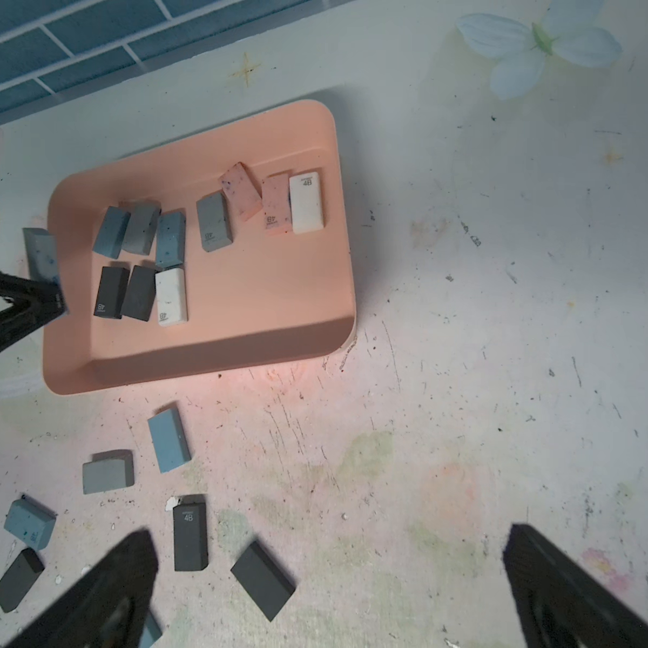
* **left or right from the gripper to the shallow salmon-pink plastic storage box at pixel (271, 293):** Left
* **fingertip plane to the dark grey rectangular rubber eraser at pixel (15, 584):** 0.133 metres
* **finger alignment to the dark grey rectangular rubber eraser at pixel (15, 584):** 0.274 metres left, then 0.244 metres down
* **lateral and vertical end effector move to the white eraser at pixel (307, 208):** 0.013 metres left, then 0.039 metres up
* **the shallow salmon-pink plastic storage box along-axis offset from the fingertips:** 0.230 metres
* **jaw tips to the white eraser at pixel (307, 208) forward along the approach axis:** 0.255 metres
